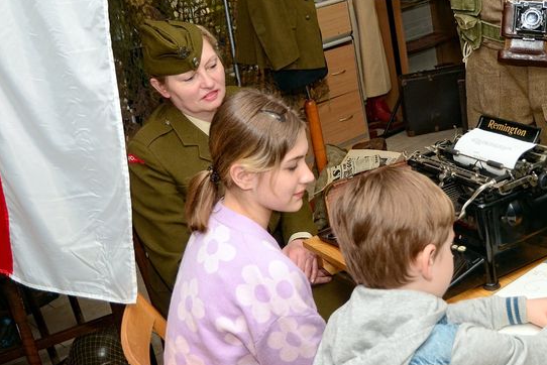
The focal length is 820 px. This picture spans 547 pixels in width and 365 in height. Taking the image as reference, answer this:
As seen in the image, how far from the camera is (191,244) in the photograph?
179cm

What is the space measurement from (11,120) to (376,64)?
3891 millimetres

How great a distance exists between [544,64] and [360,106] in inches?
99.7

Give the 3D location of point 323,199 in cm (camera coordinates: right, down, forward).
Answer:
(16, 5, 268)

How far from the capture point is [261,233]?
1.73 metres

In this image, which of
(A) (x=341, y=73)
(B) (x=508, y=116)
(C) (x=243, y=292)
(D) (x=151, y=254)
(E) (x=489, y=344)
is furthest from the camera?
(A) (x=341, y=73)

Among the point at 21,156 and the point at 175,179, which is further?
the point at 175,179

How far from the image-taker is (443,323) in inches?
55.3

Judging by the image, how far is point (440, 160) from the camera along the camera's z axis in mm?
1937

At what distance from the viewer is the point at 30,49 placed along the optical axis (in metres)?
1.76

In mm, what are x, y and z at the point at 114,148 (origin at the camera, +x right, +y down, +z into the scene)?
(-316, -70, 1716)

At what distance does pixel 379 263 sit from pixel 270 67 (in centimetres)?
329

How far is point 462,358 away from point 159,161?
50.8 inches

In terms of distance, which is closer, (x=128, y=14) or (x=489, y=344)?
(x=489, y=344)

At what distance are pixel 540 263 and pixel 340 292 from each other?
63cm

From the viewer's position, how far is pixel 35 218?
1951 mm

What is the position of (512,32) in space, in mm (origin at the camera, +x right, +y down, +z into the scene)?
(834, -524, 2788)

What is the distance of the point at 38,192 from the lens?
191 centimetres

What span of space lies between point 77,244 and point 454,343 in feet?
3.02

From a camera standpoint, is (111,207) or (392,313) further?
(111,207)

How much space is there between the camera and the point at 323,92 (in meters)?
5.00

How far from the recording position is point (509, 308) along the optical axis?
1.55 m

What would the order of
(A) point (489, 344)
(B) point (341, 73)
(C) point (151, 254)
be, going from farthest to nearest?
(B) point (341, 73), (C) point (151, 254), (A) point (489, 344)
